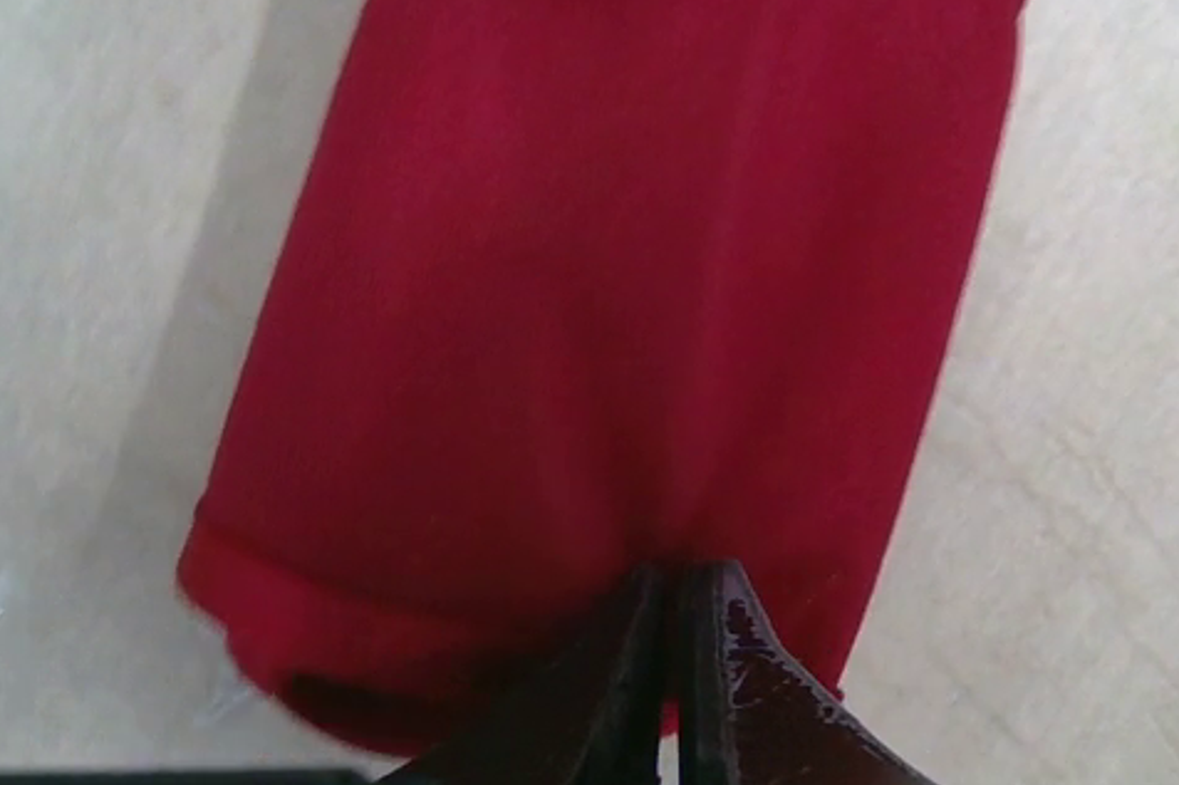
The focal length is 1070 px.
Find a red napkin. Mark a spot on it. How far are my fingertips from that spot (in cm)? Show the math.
Where the fingertips would meet: pixel (688, 587), depth ≈ 14.8 cm
Red napkin: pixel (600, 340), depth ≈ 13.6 cm
Forward = object depth − fingertip depth = 13.6 − 14.8 = -1.2 cm
Right of the fingertips ≈ -1.1 cm
Down from the fingertips ≈ -3.3 cm
Straight-line distance = √(forward² + right² + down²) = √((-1.2)² + (-1.1)² + (-3.3)²) = 3.7 cm
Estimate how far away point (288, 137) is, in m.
0.120
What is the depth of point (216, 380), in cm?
12.5
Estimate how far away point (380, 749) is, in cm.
13.8
